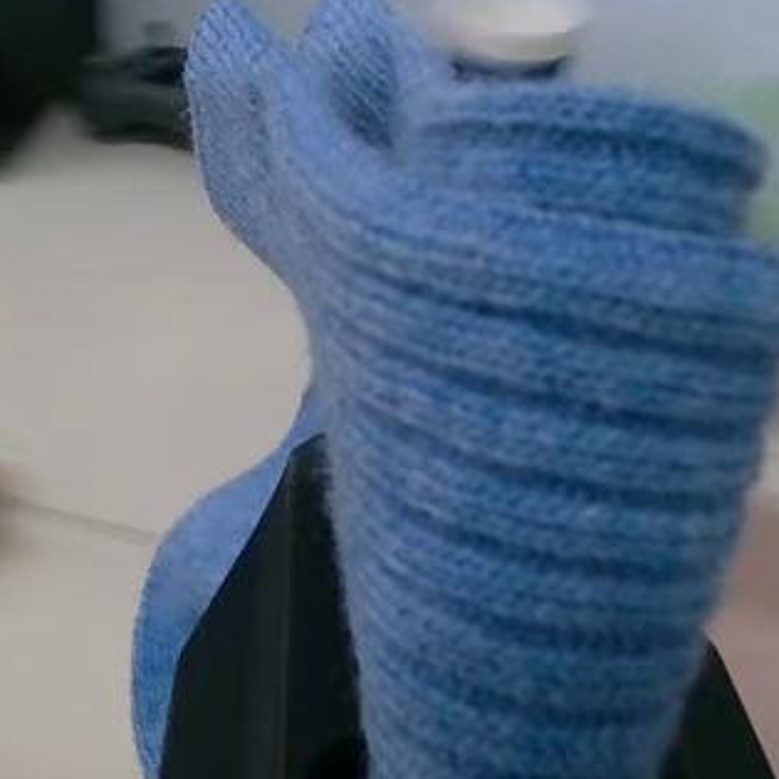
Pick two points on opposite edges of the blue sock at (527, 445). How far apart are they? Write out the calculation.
True size: about 2.7 cm
Endpoints: (329, 492), (776, 388)
Apparent size = sqrt((776 - 329)^2 + (492 - 388)^2) = 459 px
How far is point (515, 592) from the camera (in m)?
0.05
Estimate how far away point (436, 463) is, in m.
0.05
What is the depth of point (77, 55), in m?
0.64
